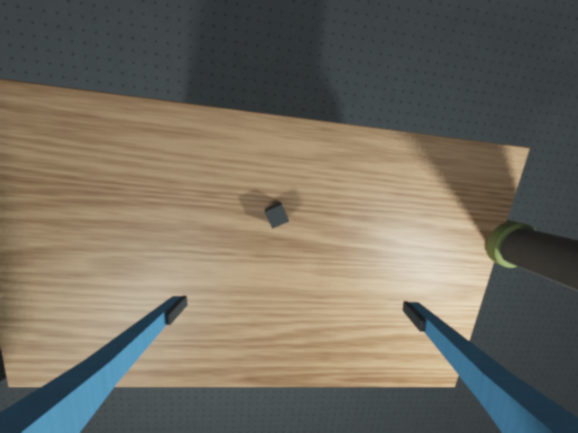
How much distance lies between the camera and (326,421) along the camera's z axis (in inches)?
66.67

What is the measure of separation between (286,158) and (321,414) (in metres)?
2.108

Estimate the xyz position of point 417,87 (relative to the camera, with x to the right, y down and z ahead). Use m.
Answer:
(0.729, -0.734, 1.225)

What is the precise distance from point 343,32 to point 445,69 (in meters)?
0.615

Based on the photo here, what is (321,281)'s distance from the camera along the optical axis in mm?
417

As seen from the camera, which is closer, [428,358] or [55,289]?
[55,289]

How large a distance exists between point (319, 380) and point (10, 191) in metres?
0.650

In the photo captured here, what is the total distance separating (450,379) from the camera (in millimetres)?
498

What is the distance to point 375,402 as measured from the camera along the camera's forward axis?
169.4 cm

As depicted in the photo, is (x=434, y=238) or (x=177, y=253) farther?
(x=434, y=238)

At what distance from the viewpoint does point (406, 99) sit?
123.5cm

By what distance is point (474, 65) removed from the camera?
122.6 cm

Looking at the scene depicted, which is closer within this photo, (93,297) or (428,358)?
(93,297)

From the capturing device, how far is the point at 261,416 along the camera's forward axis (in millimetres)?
1628

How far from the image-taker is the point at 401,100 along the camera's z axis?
1233mm

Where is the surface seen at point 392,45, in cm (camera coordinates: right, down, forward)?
(55.9, -92.5, 116.9)

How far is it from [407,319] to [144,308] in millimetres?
519
